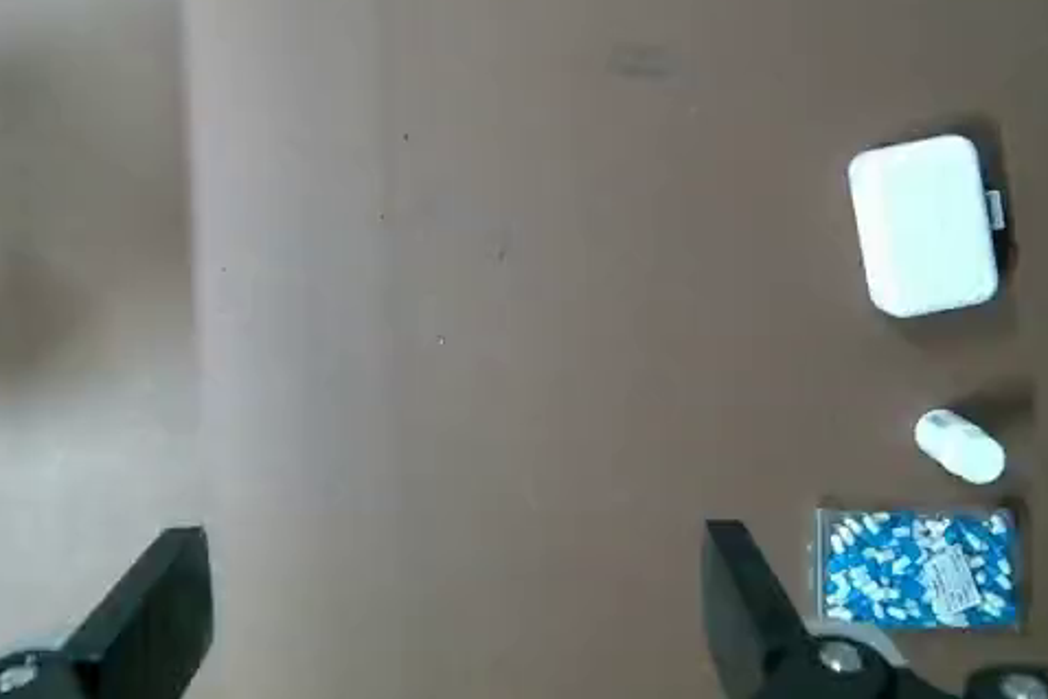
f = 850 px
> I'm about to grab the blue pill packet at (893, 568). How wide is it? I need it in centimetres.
7.9 cm
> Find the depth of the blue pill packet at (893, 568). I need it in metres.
0.567 m
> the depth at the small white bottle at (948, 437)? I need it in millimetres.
535 mm
